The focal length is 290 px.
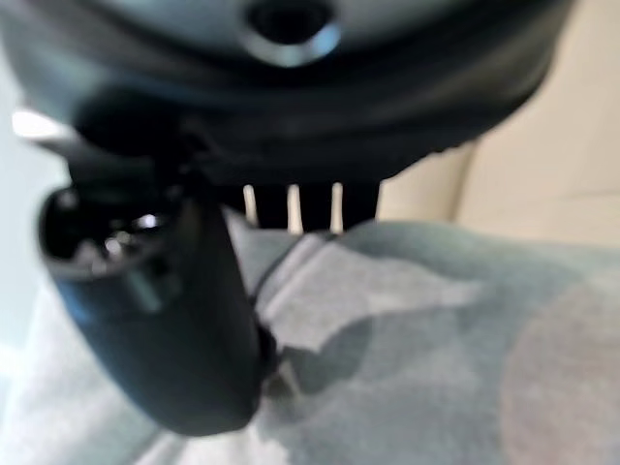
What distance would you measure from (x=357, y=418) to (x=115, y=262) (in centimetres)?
7.8

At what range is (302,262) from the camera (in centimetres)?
10.8

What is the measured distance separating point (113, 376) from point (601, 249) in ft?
0.502

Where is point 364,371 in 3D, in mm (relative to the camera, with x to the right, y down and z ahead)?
(18, 41, 92)

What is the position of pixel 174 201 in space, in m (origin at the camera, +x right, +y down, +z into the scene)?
(-0.028, -0.008, 0.060)

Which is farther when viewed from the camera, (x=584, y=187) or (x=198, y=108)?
(x=584, y=187)

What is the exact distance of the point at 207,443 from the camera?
103 mm

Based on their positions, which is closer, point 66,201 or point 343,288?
point 66,201

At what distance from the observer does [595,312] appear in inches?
3.40

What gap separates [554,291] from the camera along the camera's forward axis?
0.090 m

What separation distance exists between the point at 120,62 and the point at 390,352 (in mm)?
96

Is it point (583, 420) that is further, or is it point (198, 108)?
point (583, 420)

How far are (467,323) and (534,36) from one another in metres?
0.076

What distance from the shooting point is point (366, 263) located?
10.7cm

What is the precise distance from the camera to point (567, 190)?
379mm

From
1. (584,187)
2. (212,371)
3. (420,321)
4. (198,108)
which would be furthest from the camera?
(584,187)

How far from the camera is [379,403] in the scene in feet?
0.290

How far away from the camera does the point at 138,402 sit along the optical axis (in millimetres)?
74

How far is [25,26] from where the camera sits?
0.123ft

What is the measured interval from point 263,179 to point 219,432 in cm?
7.5

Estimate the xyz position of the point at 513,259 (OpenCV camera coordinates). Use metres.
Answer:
(0.070, 0.006, 0.099)

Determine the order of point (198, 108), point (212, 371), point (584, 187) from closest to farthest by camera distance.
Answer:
point (198, 108), point (212, 371), point (584, 187)

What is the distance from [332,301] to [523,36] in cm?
8.2
